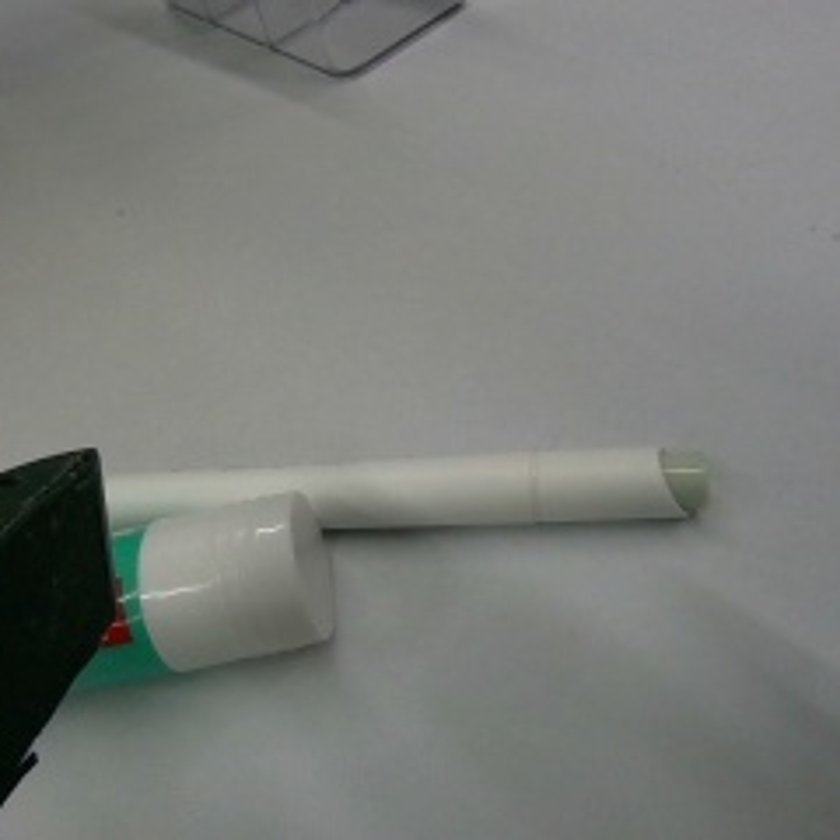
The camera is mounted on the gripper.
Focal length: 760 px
[request] Would the white cap at pixel (x=232, y=565) go between two walls 0.7 inches apart? (Y/N)
[reply] N
